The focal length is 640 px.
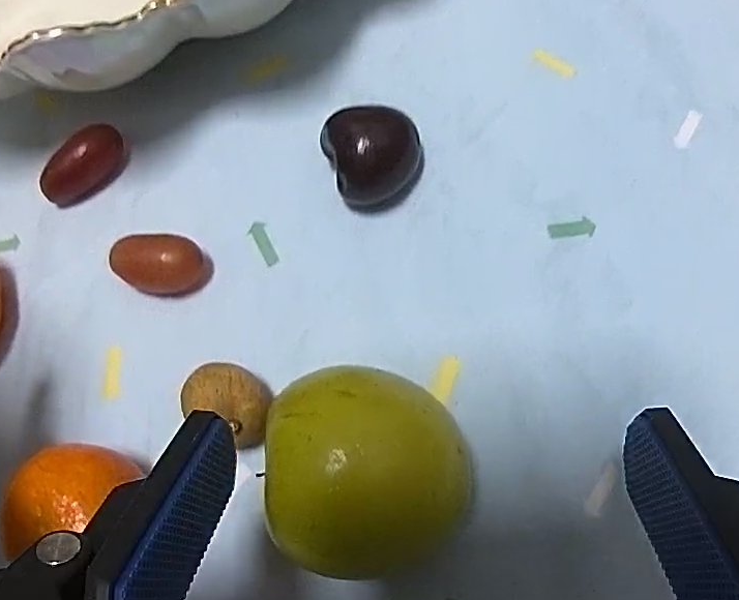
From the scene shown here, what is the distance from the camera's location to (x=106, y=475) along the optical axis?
145 millimetres

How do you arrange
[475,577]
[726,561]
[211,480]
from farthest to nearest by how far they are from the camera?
1. [475,577]
2. [211,480]
3. [726,561]

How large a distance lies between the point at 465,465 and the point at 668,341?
7.0 centimetres

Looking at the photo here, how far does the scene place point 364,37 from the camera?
8.34 inches

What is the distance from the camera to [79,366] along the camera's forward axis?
18.4 centimetres

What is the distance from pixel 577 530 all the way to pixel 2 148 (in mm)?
240

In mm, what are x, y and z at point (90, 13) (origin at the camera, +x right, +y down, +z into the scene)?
(-121, -117, 232)

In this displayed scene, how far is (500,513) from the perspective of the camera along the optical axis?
15.3 cm

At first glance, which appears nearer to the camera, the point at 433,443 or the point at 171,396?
the point at 433,443

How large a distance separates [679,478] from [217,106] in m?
0.184

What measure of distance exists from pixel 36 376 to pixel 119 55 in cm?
10.2

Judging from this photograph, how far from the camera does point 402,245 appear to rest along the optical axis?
18.3 centimetres

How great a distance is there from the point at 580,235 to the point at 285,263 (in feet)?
0.282

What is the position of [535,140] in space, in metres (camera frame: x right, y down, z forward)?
(0.051, -0.049, 0.188)

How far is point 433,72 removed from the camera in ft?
0.663

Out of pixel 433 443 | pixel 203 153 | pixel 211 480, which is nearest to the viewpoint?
pixel 211 480

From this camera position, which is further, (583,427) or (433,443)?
(583,427)

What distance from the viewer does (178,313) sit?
7.32 inches

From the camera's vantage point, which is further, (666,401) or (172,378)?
(172,378)

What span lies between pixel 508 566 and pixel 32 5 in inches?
11.43

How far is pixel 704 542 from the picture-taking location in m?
0.077

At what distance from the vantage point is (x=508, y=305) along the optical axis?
172mm

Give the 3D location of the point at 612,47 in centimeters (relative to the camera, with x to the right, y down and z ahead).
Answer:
(8.2, -8.6, 19.5)
